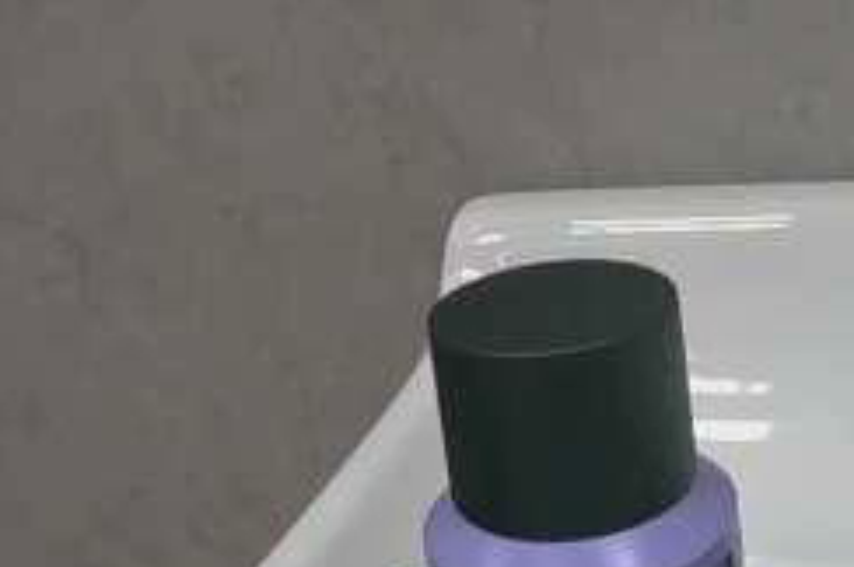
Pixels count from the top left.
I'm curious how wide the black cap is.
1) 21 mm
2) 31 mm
2
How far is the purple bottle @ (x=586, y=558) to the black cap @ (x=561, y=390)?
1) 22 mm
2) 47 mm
1
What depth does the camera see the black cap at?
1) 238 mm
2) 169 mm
2
